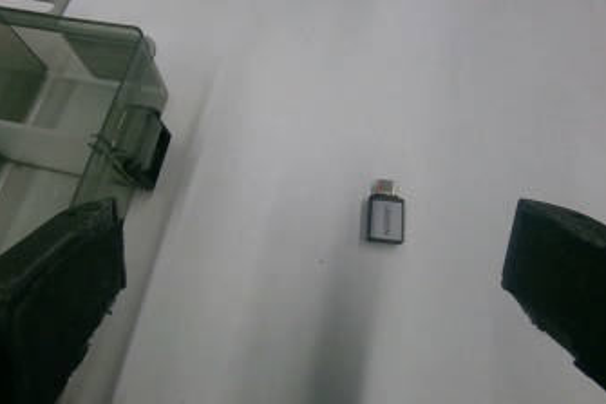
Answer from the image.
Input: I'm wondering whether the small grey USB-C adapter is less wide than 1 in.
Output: Yes
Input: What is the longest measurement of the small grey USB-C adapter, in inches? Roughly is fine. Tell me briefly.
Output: Roughly 1 in at its longest.
